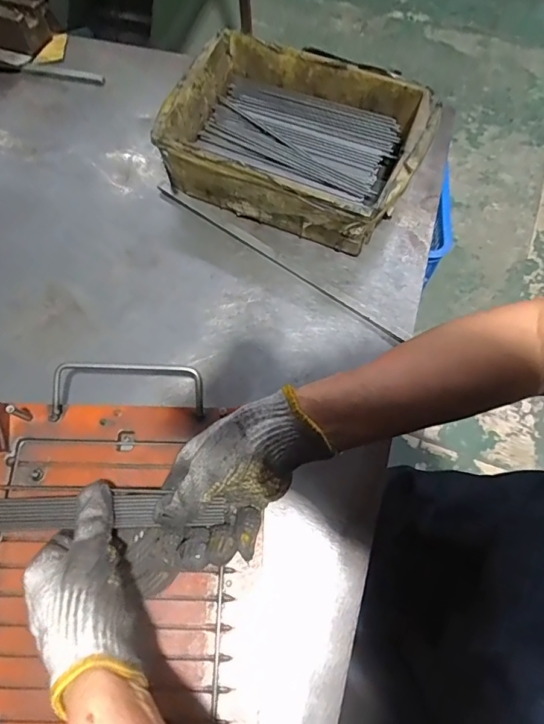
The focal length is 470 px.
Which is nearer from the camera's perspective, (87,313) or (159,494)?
(159,494)

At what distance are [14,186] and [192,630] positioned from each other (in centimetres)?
52.7

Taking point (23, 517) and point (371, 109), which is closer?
point (23, 517)

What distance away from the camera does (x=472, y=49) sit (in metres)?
1.57

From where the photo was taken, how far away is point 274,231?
49.9 cm

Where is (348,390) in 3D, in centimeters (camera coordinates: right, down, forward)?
(5.5, 2.1, 33.9)

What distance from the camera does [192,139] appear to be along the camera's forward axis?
0.51 metres

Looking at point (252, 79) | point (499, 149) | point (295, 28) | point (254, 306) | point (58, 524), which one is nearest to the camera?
point (58, 524)

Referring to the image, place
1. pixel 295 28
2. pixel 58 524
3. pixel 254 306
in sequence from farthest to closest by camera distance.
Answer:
pixel 295 28, pixel 254 306, pixel 58 524

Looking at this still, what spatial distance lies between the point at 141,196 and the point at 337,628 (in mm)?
469

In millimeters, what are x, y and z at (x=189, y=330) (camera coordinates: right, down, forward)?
(-82, -31, 463)

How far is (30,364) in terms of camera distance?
1.453 ft

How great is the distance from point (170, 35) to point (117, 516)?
2037 millimetres

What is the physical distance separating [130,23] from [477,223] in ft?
4.84

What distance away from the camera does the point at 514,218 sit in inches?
53.20

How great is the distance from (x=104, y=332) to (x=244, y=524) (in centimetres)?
24.1

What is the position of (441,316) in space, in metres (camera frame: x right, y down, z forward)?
(0.444, -0.119, 1.224)

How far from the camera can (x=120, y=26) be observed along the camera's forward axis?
176.1 cm

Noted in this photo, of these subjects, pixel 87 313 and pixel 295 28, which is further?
pixel 295 28

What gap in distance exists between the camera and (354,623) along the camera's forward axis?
14.80 inches

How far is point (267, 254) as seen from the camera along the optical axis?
0.48 metres

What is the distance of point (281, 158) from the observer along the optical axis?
0.50 m

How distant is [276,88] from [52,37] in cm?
32.9
